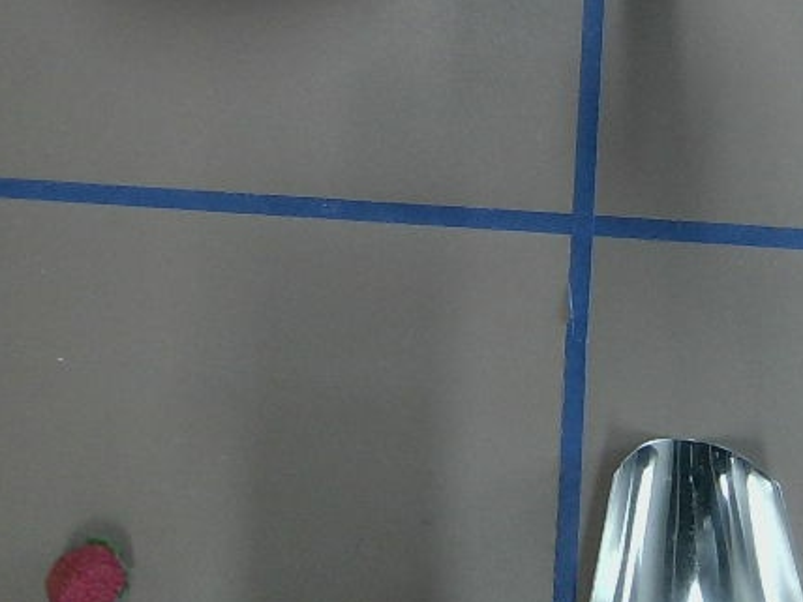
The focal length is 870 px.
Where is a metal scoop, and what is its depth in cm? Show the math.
Pixel: (696, 554)
Endpoints: (603, 533), (787, 533)
Size in the image = 787 - 603 = 184 px
Actual size ≈ 8.0 cm
Depth = focal length * actual size / size in the image = 870 * 8.0 / 184 = 37.8 cm
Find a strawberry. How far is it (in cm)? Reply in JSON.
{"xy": [89, 580], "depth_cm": 37.2}
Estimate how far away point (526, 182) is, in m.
0.423
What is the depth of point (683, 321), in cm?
40.8
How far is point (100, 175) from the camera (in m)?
0.430
